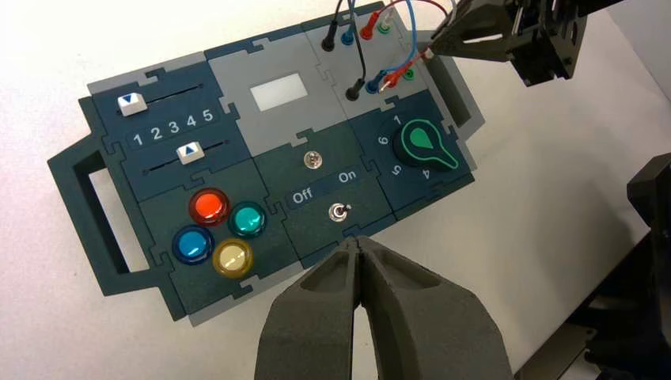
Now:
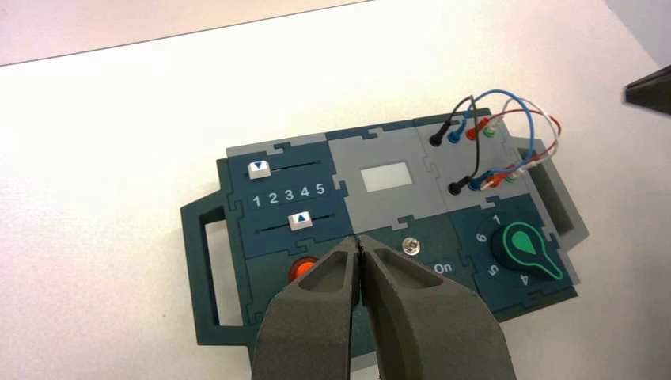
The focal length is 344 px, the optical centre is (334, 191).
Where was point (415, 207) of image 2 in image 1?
[312, 119]
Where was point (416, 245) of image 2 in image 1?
[317, 158]
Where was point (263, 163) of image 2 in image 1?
[134, 96]
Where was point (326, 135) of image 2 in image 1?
[205, 54]
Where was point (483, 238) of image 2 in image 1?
[385, 140]
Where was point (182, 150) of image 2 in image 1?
[46, 94]
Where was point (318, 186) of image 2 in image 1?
[205, 112]
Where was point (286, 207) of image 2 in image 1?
[173, 140]
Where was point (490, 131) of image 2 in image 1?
[384, 27]
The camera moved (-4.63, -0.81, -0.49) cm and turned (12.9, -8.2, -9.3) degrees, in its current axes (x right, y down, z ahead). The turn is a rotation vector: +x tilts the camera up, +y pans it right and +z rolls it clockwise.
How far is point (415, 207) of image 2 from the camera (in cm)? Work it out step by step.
Same point in image 1: (312, 119)
Lens distortion: small
Corrected for the turn = (312, 119) rotated by (-12.9, 8.2, 9.3) degrees = (367, 199)
Disparity in x = 367 - 415 = -48 px
Pixels from centre = 367 - 334 = 33 px
Depth = (focal length * move right - pixels from centre * move ahead) / disparity = (344 * (-4.63) - 33 * (-0.49)) / (-48) = (-1592.72 - (-16.17)) / (-48) = -1576.55 / (-48) = 32.8 cm
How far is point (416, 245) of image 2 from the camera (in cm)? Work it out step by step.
Same point in image 1: (317, 158)
Lens distortion: small
Corrected for the turn = (317, 158) rotated by (-12.9, 8.2, 9.3) degrees = (366, 237)
Disparity in x = 366 - 416 = -50 px
Pixels from centre = 366 - 334 = 32 px
Depth = (focal length * move right - pixels from centre * move ahead) / disparity = (344 * (-4.63) - 32 * (-0.49)) / (-50) = (-1592.72 - (-15.68)) / (-50) = -1577.04 / (-50) = 31.5 cm
